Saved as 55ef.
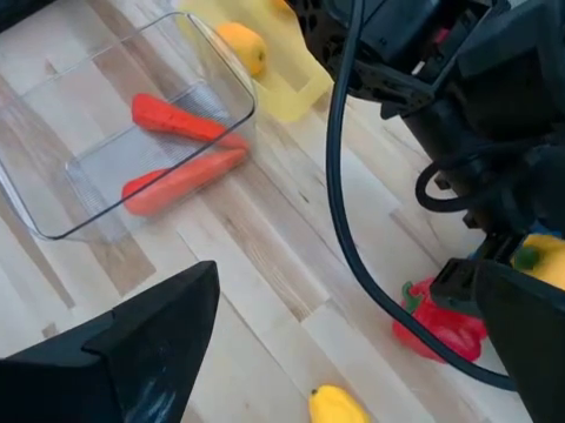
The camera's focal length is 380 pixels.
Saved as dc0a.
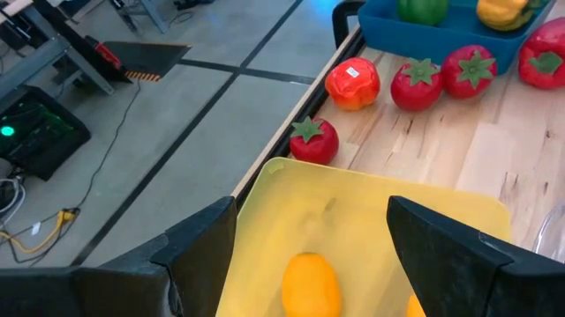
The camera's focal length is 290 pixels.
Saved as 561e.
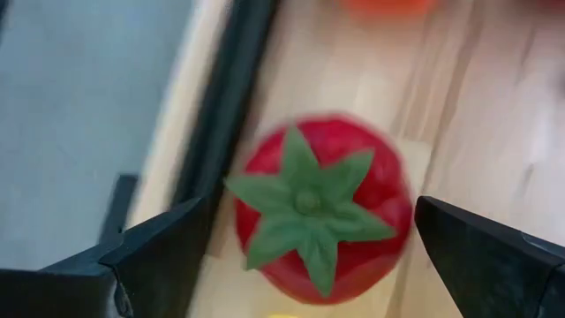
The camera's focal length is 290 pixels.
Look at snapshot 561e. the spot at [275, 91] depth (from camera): 151 millimeters.
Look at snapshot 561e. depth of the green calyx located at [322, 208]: 85 millimeters.
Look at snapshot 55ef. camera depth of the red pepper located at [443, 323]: 334 millimeters.
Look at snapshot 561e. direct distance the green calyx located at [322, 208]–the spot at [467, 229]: 40 millimeters.
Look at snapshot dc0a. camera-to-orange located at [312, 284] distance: 274 millimeters.
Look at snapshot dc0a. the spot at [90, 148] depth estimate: 2126 millimeters.
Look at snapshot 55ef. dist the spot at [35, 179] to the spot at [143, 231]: 153 millimeters.
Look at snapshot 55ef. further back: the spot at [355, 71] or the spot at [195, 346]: The spot at [355, 71].
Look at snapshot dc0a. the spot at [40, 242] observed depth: 1722 millimeters.
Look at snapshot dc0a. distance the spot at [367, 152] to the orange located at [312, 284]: 205 millimeters.
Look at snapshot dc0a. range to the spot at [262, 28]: 2421 millimeters.
